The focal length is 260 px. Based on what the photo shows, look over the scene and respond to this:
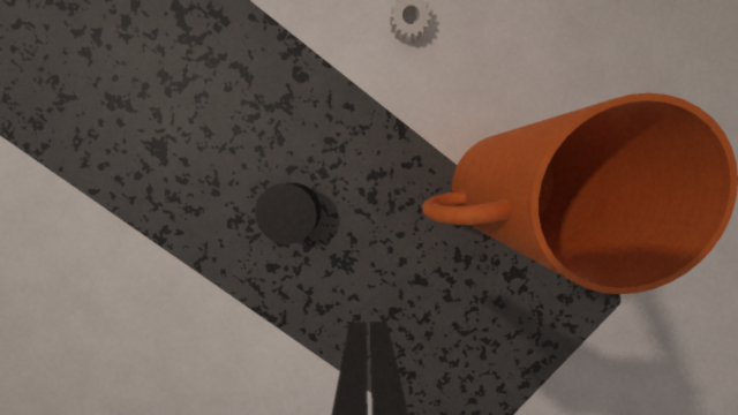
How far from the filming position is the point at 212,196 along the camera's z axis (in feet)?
0.743

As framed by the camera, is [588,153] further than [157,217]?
No

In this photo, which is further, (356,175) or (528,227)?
(356,175)

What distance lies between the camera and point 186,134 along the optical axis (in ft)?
0.721

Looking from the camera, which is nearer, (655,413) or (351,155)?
(351,155)

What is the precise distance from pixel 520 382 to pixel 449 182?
0.204 metres

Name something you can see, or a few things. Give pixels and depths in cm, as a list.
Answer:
- cap (287, 212): 20.6 cm
- mug (602, 191): 17.0 cm
- gear (414, 10): 19.9 cm

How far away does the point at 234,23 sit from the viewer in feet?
0.680

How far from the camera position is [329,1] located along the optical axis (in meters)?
0.205

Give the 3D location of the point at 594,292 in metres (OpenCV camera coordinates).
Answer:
(0.204, 0.077, 0.233)

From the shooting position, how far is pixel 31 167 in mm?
226

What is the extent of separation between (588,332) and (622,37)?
0.831ft

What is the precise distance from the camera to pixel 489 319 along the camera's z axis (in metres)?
0.238

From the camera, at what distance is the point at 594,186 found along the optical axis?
17.7cm

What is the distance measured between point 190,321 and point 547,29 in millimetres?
399

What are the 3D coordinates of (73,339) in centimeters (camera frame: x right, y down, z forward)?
(-28.4, 12.7, 24.8)

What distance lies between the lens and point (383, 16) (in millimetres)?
206

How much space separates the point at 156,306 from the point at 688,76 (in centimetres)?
50.0
